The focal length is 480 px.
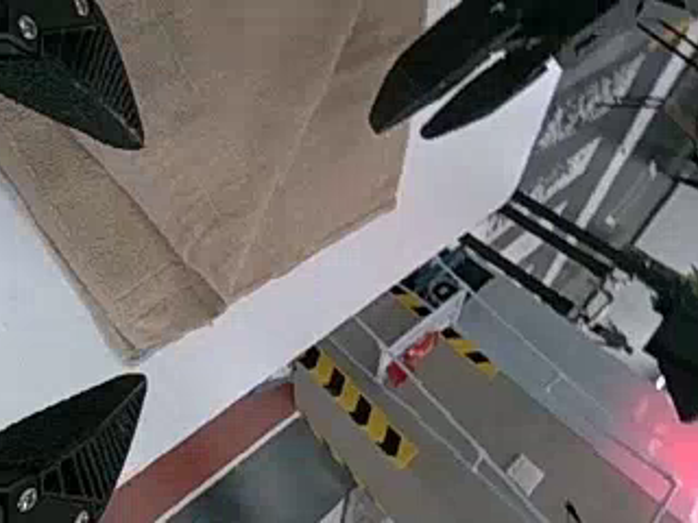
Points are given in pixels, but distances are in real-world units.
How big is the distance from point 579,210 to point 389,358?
3.955 meters

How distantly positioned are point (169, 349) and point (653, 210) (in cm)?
672.3

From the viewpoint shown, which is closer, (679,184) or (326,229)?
(326,229)

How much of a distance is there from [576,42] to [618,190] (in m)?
6.350

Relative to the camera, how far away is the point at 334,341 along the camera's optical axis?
242.3 centimetres

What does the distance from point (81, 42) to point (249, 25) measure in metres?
0.163

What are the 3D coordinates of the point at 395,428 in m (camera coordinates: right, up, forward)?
(0.211, -0.767, 2.186)

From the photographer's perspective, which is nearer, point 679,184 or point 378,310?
point 378,310

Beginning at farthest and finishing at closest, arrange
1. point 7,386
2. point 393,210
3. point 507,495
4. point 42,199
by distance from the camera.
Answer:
point 507,495 → point 393,210 → point 7,386 → point 42,199

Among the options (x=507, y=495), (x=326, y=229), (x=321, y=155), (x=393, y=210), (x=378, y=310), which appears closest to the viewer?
(x=321, y=155)

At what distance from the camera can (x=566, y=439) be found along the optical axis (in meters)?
2.211

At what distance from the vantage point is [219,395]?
54.3 centimetres

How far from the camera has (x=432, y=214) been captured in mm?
654

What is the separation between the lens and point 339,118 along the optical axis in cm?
40.1

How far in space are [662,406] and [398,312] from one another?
1345mm

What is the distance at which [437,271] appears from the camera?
2787 millimetres

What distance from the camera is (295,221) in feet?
1.452

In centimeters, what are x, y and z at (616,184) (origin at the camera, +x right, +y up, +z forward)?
(306.3, 89.2, 553.9)

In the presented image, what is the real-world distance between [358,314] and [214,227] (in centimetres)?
222.7

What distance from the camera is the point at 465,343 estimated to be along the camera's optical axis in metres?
2.508

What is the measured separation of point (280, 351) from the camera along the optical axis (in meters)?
0.580

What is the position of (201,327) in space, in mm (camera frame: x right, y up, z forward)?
(-138, -62, 438)

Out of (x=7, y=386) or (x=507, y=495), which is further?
(x=507, y=495)
